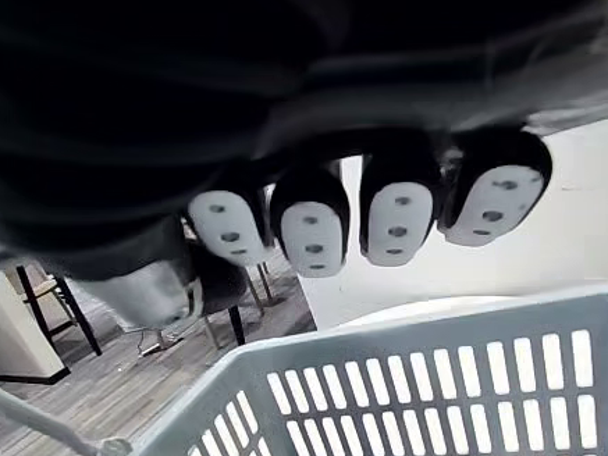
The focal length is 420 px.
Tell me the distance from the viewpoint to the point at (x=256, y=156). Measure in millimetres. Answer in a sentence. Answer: The depth of the point at (x=256, y=156) is 71 millimetres.
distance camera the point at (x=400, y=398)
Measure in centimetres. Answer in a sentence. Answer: The camera sees the point at (x=400, y=398) at a depth of 26.2 centimetres.
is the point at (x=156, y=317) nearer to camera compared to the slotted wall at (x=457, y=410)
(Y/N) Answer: Y.
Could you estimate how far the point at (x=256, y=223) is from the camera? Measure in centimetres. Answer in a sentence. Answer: The distance from the camera to the point at (x=256, y=223) is 8.1 centimetres.
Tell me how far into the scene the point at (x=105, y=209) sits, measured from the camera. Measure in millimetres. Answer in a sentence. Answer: Seen from the camera, the point at (x=105, y=209) lies at a depth of 65 millimetres.
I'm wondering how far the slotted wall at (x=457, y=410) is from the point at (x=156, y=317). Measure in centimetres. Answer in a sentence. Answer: Taking depth into account, the point at (x=156, y=317) and the slotted wall at (x=457, y=410) are 22.4 centimetres apart.
